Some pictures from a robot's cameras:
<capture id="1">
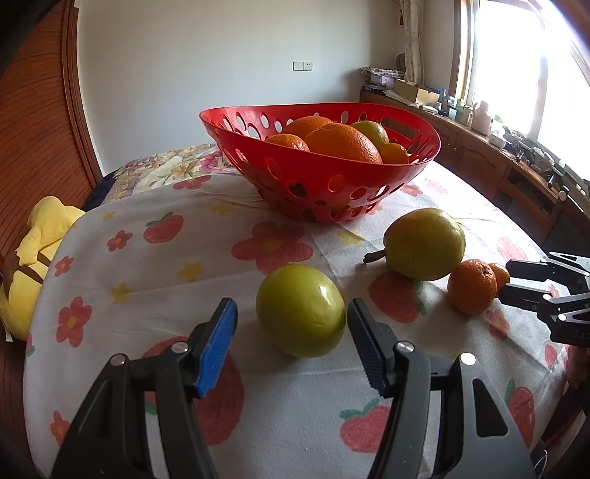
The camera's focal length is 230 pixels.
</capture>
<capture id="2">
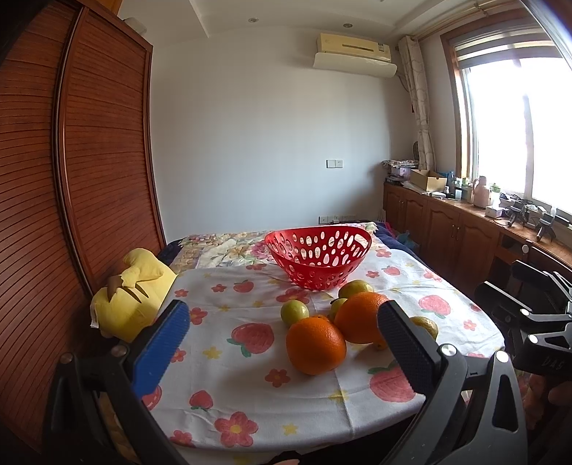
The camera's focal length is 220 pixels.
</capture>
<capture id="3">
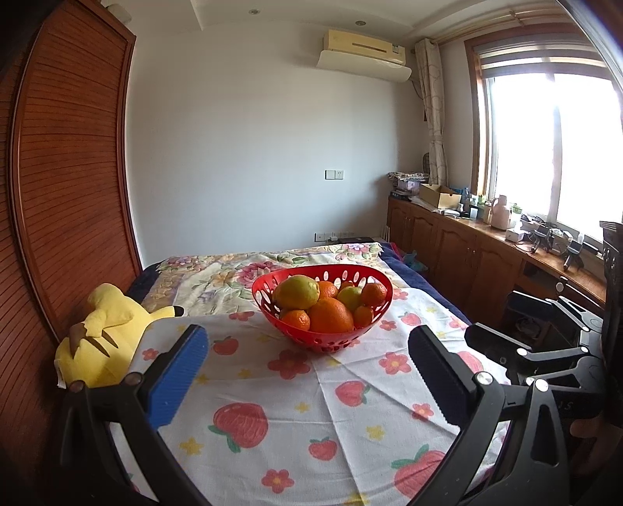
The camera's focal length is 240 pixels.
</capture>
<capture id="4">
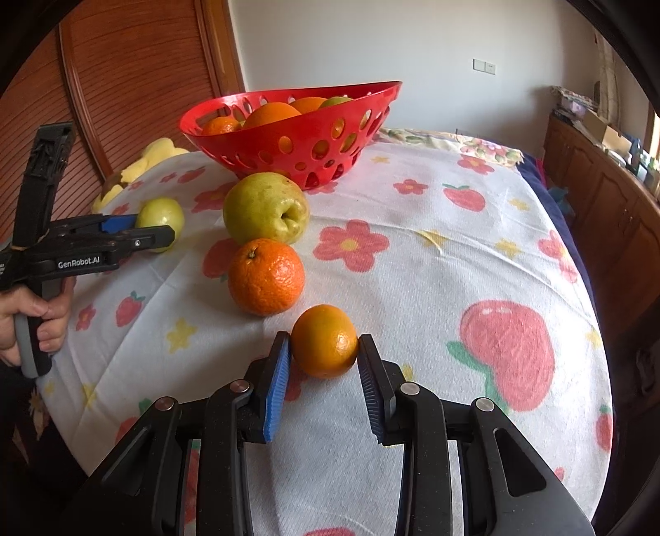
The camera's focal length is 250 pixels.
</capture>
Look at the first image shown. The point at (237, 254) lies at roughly 19.1 centimetres from the camera.
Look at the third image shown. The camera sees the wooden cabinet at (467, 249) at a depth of 134.7 centimetres.
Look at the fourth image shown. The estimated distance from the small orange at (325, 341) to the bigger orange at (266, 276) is 4.7 centimetres.
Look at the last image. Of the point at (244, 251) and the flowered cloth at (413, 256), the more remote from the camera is the flowered cloth at (413, 256).
